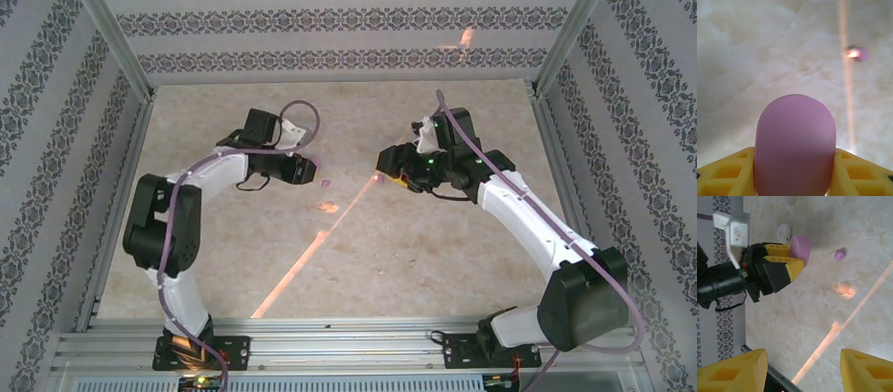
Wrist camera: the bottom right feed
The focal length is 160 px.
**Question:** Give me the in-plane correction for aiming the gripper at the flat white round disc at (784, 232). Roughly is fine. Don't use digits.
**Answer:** left five centimetres and up four centimetres

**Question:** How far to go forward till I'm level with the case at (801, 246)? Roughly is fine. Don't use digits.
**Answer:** twenty centimetres

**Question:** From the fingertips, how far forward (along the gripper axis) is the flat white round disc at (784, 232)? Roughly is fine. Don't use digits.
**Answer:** forty centimetres

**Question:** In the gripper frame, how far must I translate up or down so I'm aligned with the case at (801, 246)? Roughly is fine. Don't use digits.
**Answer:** up three centimetres

